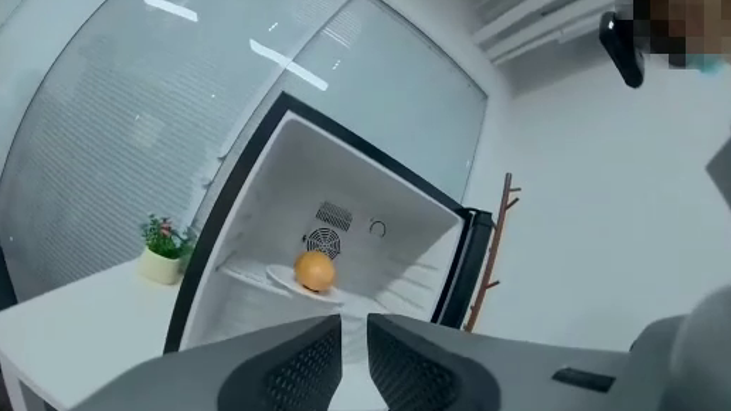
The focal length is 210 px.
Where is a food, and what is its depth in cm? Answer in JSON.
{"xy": [315, 272], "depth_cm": 33.5}
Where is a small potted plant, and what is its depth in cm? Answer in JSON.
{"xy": [165, 252], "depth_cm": 46.0}
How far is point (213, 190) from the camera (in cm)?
63.4
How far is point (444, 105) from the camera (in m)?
1.055
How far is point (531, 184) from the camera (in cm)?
98.5
